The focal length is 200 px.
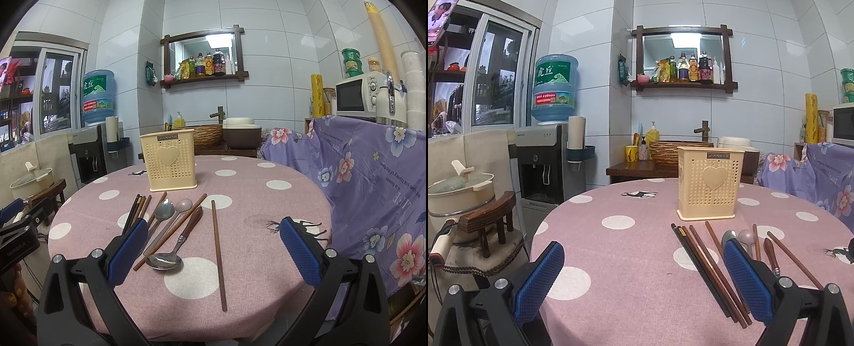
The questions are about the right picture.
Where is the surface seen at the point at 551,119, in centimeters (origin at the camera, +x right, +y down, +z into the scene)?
(-48.6, -29.4, 97.4)

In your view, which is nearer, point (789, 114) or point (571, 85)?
point (571, 85)

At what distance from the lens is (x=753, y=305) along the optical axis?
0.200 feet

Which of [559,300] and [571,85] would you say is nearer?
[559,300]

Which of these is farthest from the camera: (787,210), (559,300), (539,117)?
(539,117)

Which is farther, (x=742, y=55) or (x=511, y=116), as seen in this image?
(x=742, y=55)

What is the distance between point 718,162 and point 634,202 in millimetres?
252

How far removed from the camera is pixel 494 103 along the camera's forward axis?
876 mm

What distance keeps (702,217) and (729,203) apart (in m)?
0.070

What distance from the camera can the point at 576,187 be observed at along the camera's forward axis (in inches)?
43.39

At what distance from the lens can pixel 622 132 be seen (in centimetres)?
131.6

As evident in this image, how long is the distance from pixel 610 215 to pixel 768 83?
145.9 centimetres

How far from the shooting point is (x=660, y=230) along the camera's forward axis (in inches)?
14.70

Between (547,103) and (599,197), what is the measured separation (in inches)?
26.07

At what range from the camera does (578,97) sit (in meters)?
1.118

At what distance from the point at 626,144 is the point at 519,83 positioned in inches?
33.56

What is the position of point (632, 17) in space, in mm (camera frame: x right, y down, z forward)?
(-75, -1320, 1295)

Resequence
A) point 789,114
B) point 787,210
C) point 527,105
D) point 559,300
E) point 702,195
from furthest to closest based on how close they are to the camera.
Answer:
point 789,114 → point 527,105 → point 787,210 → point 702,195 → point 559,300

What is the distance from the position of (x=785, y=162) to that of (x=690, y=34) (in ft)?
3.773

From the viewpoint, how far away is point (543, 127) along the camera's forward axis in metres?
0.889

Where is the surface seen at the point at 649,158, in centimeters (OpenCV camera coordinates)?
(5.7, -10.0, 134.8)

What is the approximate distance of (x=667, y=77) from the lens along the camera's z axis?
1.258 meters

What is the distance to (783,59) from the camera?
41.71 inches
